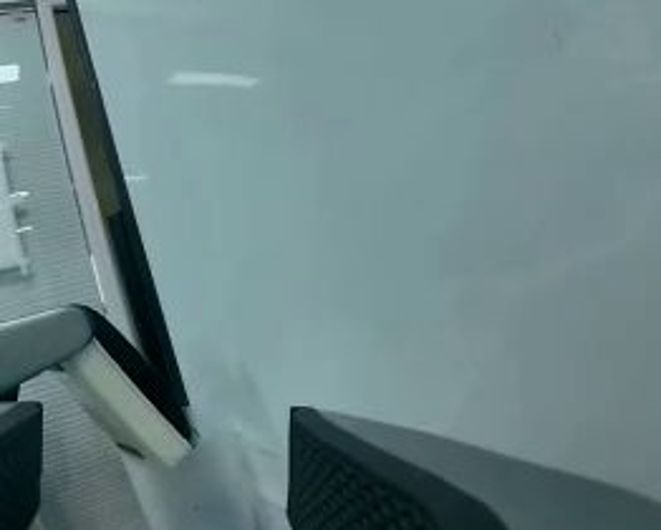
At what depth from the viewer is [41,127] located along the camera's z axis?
101.9cm

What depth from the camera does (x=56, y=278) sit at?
1024 millimetres

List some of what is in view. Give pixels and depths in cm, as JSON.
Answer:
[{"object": "eraser", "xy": [119, 392], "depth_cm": 17.5}]

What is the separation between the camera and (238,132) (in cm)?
17.5

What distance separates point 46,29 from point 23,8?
0.150m

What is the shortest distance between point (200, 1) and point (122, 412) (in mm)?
223

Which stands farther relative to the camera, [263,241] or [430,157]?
[263,241]

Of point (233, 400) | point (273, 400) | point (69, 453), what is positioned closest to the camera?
point (273, 400)

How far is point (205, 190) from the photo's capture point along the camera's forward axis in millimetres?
204

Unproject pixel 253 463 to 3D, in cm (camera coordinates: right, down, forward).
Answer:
(-4.2, 13.1, 23.9)

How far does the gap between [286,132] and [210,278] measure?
0.352 ft

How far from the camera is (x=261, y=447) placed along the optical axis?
0.756 ft

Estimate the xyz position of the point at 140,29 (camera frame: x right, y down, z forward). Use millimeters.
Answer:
(-113, -158, 202)

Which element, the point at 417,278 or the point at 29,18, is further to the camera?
the point at 29,18

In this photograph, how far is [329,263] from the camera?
0.535ft

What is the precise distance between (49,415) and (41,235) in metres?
0.608

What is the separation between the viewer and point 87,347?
6.38 inches

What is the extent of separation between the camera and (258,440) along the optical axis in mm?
230
